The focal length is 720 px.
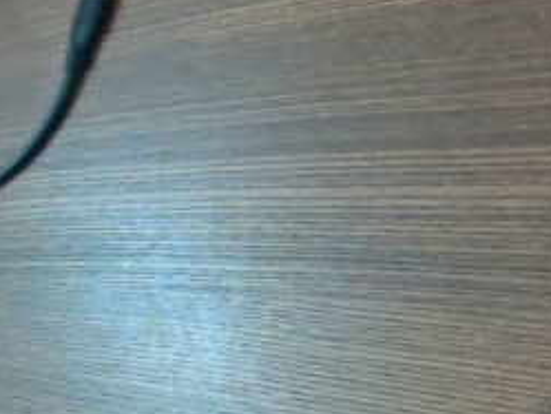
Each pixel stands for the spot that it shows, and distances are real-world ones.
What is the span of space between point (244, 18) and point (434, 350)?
0.152 m

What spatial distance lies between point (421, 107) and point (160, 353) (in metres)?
0.128

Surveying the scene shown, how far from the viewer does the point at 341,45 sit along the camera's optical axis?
27.3cm

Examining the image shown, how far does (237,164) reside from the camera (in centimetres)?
27.7

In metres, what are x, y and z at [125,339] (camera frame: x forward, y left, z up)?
(0.277, 0.060, -0.053)

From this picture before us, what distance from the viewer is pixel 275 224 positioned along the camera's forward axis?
26.3 cm

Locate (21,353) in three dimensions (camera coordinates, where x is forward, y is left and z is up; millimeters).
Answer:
(299, 112, -64)

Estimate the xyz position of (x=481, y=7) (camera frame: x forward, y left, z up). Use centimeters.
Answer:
(25.4, -6.6, 6.5)

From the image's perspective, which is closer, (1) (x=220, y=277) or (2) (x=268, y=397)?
(2) (x=268, y=397)

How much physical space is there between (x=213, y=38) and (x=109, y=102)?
2.18 inches

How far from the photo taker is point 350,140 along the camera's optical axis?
0.260 m

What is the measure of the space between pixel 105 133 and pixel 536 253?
182 millimetres

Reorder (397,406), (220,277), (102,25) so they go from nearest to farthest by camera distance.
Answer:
(397,406) < (220,277) < (102,25)

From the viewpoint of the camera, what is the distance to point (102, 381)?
0.904ft

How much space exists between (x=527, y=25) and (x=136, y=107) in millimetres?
154

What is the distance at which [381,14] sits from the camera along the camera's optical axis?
27.0 cm

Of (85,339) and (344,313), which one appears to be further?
(85,339)

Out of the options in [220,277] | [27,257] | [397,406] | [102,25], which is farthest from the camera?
[102,25]

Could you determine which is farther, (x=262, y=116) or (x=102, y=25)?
(x=102, y=25)

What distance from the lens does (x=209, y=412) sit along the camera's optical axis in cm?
25.1

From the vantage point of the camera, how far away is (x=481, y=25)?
0.252 metres

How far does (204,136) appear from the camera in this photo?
28.8 centimetres
